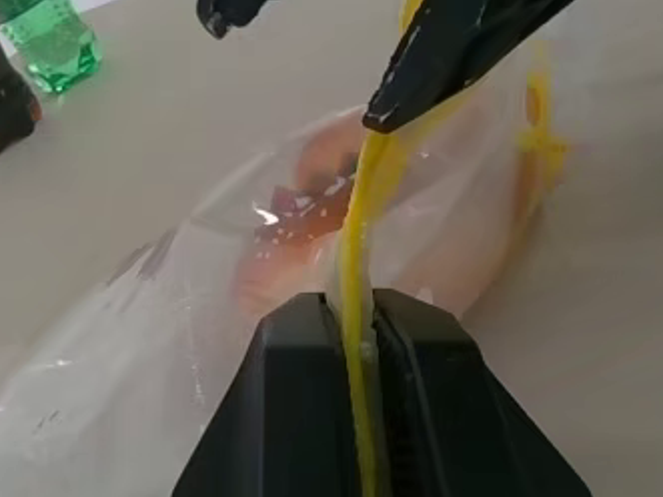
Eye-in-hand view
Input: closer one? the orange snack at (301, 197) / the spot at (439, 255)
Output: the spot at (439, 255)
